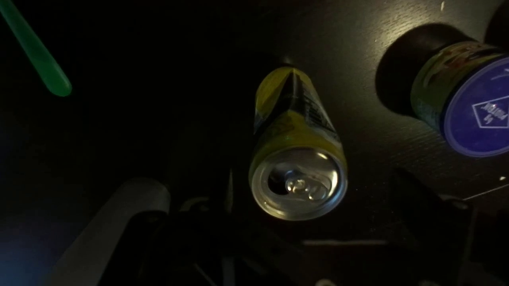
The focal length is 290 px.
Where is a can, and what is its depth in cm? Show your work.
Location: (297, 169)
Opposite edges: (255, 140), (342, 147)
Apparent size = √((342 - 255)² + (147 - 140)²) = 87 px
Actual size ≈ 5.2 cm
Distance from the camera = focal length · actual size / apparent size = 290 · 5.2 / 87 = 17.3 cm
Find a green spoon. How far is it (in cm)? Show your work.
Location: (52, 74)
Opposite edges: (25, 53), (42, 42)
Apparent size = √((42 - 25)² + (53 - 42)²) = 20 px
Actual size ≈ 1.8 cm
Distance from the camera = focal length · actual size / apparent size = 290 · 1.8 / 20 = 26.1 cm
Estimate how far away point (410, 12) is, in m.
0.252
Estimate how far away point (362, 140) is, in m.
0.313
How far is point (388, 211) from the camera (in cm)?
36.4
